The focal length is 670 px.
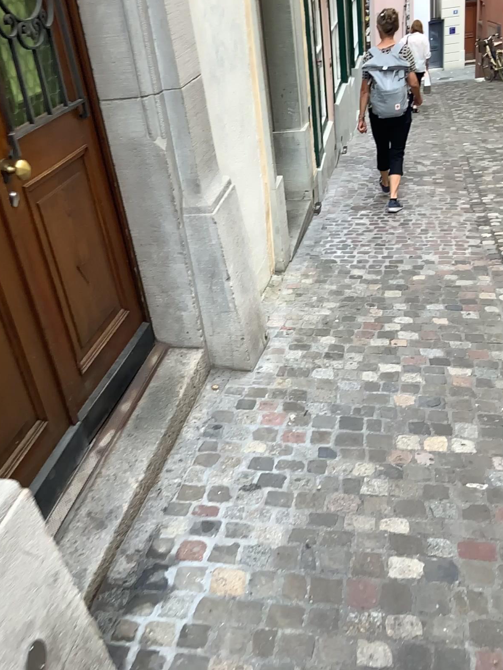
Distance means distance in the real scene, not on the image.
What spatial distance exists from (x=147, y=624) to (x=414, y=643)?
0.72 m

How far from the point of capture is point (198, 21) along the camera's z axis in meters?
3.08

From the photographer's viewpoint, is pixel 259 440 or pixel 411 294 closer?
pixel 259 440

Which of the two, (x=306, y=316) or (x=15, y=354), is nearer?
(x=15, y=354)

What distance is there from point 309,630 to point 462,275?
292 cm

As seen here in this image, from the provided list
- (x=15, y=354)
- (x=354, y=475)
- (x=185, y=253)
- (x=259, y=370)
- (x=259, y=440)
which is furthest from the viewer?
(x=259, y=370)

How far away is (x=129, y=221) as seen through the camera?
2845 millimetres

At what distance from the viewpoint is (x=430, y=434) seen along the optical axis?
8.51 feet

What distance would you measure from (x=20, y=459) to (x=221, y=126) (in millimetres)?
2003

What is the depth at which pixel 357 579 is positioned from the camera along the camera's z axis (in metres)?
1.95

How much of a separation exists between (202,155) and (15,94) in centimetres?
91

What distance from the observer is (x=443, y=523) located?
2132mm

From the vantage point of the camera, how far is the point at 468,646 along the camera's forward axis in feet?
5.62

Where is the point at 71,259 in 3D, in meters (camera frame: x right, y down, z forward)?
(-0.64, -0.27, 2.42)

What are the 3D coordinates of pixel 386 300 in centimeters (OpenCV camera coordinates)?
(78, -20, 388)

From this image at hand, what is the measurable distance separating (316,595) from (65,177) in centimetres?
160

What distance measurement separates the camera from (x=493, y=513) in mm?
2149

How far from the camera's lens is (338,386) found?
9.73ft

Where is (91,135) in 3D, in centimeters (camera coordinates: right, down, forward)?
(-60, -75, 254)

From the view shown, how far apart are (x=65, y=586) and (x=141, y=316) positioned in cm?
165

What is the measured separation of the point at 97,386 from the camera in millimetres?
2596

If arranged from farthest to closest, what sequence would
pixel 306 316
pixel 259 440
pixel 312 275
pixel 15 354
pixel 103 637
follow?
pixel 312 275 > pixel 306 316 > pixel 259 440 > pixel 15 354 > pixel 103 637

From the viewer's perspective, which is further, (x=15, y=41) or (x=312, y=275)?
(x=312, y=275)
